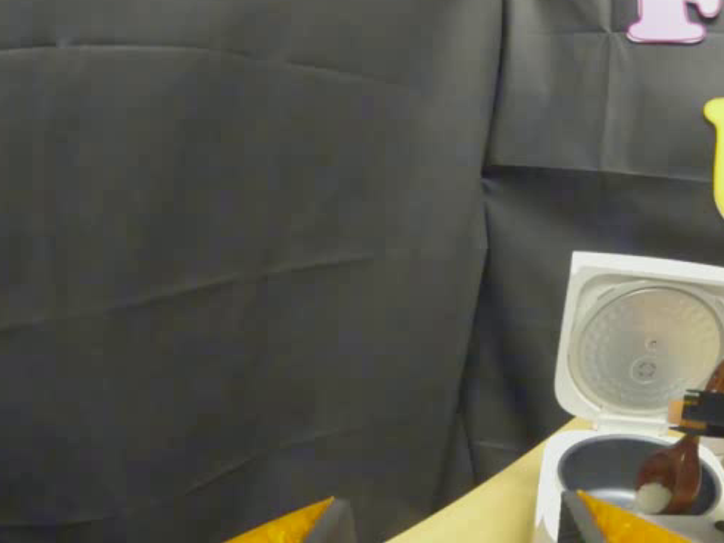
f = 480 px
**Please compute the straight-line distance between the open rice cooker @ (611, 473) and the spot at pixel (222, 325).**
69.0cm

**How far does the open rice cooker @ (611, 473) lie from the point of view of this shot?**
55.6cm

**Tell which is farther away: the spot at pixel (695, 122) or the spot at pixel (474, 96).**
The spot at pixel (474, 96)

